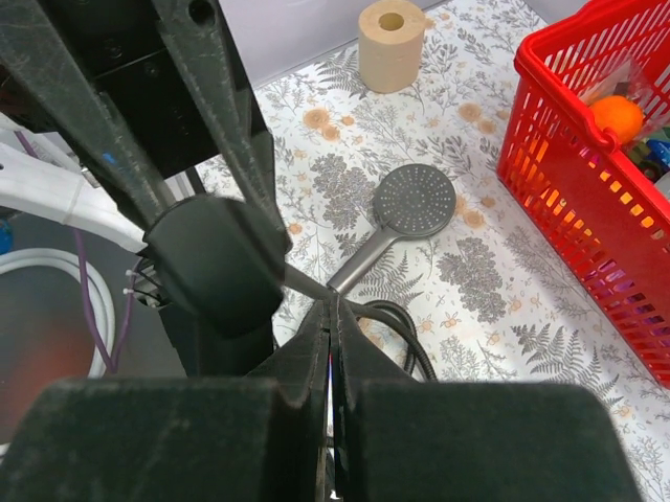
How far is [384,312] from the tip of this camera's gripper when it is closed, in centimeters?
44.7

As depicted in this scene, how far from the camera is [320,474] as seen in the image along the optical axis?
2.78 inches

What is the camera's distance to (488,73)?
732 millimetres

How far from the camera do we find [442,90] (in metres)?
0.726

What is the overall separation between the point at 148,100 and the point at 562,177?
48.2cm

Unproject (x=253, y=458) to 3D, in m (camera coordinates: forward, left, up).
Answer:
(0.033, 0.007, -0.016)

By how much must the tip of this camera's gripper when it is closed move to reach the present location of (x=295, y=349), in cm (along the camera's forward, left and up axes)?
(-5.3, 0.8, -0.3)

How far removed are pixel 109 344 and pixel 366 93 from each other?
587mm

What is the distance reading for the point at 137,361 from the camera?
59.1 centimetres

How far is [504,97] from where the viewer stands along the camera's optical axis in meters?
0.711

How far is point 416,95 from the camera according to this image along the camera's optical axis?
72.5cm

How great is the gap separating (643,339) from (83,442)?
24.83 inches

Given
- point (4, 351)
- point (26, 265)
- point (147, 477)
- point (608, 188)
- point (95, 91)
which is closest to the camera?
point (147, 477)

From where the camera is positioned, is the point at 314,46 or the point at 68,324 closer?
the point at 68,324

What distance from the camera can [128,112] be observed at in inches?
6.35

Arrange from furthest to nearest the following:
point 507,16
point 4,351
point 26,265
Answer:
point 507,16 → point 26,265 → point 4,351

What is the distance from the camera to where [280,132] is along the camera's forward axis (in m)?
0.719

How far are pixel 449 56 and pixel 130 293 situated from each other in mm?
685

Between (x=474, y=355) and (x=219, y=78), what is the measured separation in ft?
1.712

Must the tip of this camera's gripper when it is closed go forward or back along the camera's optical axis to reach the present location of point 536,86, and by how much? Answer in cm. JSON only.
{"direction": "forward", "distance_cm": 29.2}

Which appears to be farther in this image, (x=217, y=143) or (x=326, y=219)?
(x=326, y=219)

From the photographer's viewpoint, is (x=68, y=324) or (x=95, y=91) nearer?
(x=95, y=91)

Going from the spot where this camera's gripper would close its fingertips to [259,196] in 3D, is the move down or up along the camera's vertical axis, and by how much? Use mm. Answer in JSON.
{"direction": "up", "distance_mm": 38}

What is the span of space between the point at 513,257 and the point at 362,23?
0.437m

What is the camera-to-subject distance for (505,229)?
0.623 metres

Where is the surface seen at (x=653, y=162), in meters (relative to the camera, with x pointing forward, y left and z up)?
(0.581, -0.455, 0.133)

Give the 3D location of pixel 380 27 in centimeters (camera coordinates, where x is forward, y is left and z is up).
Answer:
(64.7, -7.2, 36.1)
